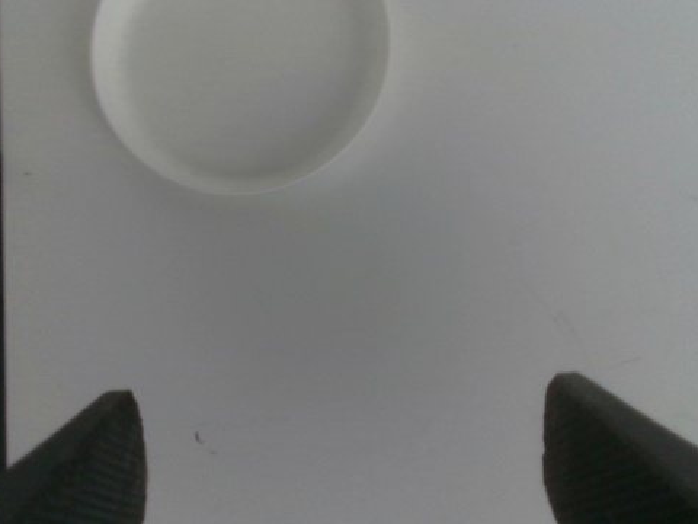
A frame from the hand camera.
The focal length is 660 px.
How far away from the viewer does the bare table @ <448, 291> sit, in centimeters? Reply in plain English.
The depth is 38.0 centimetres.
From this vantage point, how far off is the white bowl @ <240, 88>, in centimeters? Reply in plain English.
Estimated at 41.4 centimetres.
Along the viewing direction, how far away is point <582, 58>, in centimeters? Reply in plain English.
Close to 39.4 centimetres.
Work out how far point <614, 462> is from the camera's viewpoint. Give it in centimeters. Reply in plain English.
About 9.5 centimetres.
